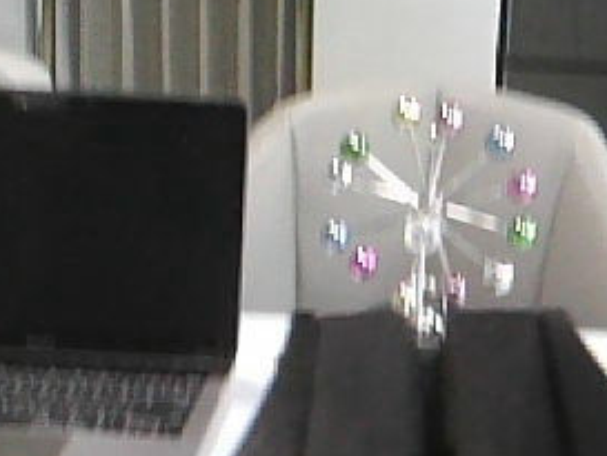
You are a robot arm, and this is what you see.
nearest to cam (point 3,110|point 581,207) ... Point 3,110.
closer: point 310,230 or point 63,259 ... Point 63,259.
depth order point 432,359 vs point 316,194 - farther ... Point 316,194.
